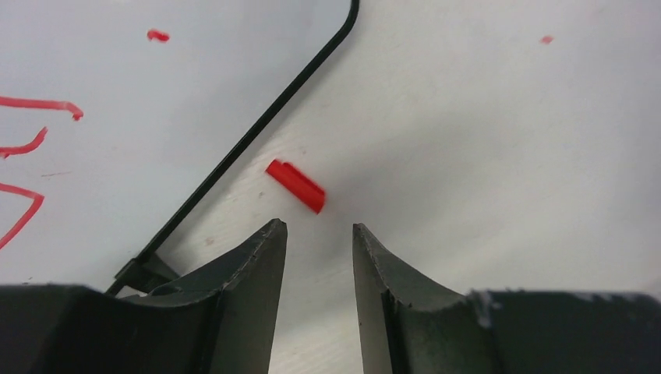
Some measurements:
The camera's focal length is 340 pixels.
As a diptych made by cutting this image in two, which panel omits the part of the whiteboard seen at [102, 173], left or right? Right
In a per-half count of items, which half's total, right or left, does the whiteboard seen at [102, 173] not add to? Right
